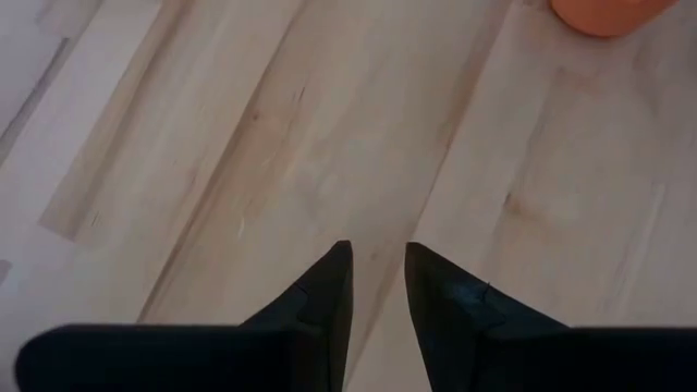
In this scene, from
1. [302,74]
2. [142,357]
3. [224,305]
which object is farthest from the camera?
[302,74]

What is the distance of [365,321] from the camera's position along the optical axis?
0.733 feet

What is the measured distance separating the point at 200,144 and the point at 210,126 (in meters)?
0.014

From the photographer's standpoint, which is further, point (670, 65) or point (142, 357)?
point (670, 65)

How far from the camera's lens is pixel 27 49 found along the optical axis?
0.252 m

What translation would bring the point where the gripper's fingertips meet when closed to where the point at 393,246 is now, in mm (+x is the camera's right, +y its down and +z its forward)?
(18, 11, 120)

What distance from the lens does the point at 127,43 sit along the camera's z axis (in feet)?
0.825

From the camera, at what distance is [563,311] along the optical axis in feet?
0.730

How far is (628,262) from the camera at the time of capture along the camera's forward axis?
8.89 inches

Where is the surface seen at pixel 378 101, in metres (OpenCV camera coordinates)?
(0.019, -0.068, 0.243)

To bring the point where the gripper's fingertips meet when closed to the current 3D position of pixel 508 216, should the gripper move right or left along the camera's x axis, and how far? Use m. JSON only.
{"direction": "right", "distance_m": 0.093}

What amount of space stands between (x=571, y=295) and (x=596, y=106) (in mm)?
130

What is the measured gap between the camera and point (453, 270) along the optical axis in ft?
0.282

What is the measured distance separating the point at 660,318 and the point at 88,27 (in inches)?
17.20

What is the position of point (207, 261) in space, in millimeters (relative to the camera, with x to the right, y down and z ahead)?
(-94, 40, 230)

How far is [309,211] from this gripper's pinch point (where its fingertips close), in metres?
0.130

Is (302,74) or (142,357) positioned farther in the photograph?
(302,74)

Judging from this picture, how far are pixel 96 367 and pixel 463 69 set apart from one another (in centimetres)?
25.8

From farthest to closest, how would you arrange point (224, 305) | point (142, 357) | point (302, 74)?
point (302, 74) → point (224, 305) → point (142, 357)

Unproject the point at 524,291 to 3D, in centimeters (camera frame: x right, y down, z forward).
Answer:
(11.1, 5.9, 22.5)

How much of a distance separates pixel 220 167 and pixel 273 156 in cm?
3.7

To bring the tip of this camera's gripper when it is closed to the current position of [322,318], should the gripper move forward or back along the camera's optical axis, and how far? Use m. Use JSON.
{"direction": "back", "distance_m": 0.049}

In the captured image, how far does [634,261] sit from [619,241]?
16mm

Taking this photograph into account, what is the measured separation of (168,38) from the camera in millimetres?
251

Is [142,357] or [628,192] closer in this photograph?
[142,357]

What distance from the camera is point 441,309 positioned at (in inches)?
3.06

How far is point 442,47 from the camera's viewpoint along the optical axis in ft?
0.812
